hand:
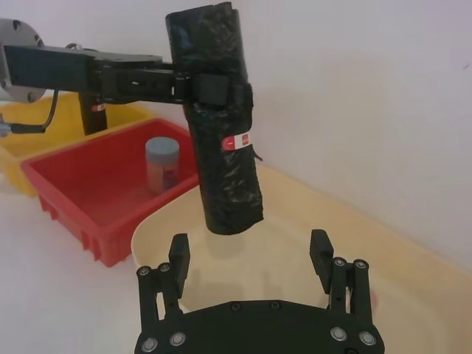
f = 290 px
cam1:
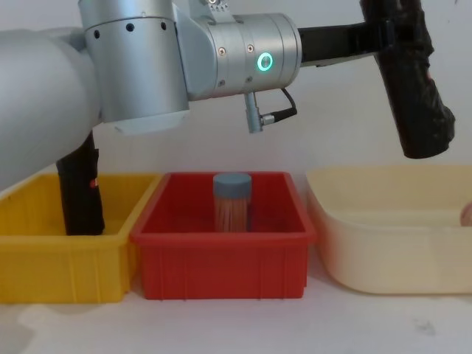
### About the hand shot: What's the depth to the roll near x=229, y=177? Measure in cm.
20.5 centimetres.

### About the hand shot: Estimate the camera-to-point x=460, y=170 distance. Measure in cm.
30.1 centimetres.

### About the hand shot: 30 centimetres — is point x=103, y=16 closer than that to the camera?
Nope.

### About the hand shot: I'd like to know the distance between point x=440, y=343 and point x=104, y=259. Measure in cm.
39.0 centimetres.

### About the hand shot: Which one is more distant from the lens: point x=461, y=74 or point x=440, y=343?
Point x=440, y=343.

